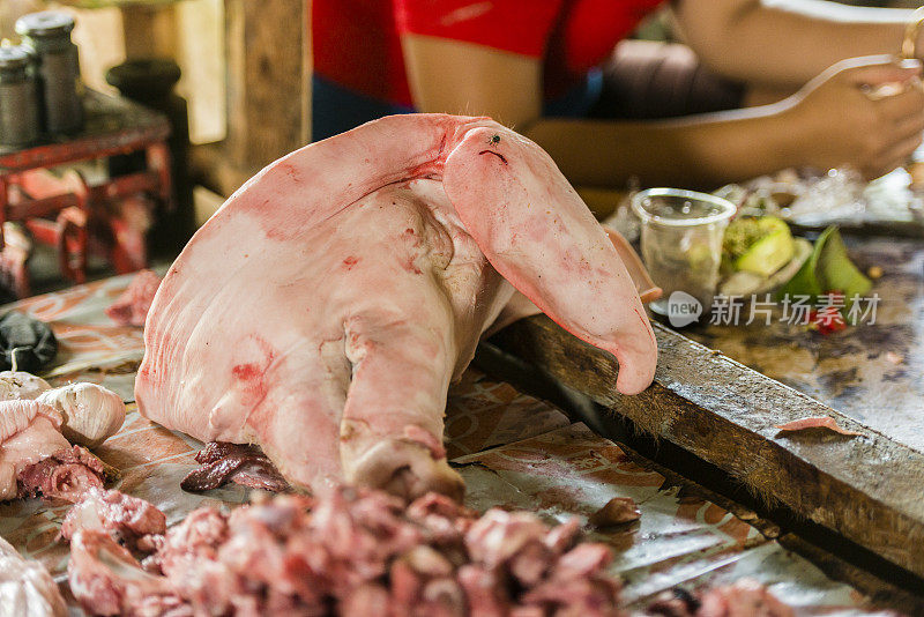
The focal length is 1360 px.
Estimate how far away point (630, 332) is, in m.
0.93
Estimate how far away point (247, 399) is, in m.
0.90
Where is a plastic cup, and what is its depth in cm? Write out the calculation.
Position in the image: (683, 243)
Opposite edges: (677, 188), (687, 309)
Apparent size = √((687 - 677)² + (309 - 188)²) = 121 px
Real size ≈ 10.0 cm
Distance = focal length × real size / apparent size = 1360 × 10.0 / 121 = 112.4 cm
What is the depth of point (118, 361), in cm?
106.1
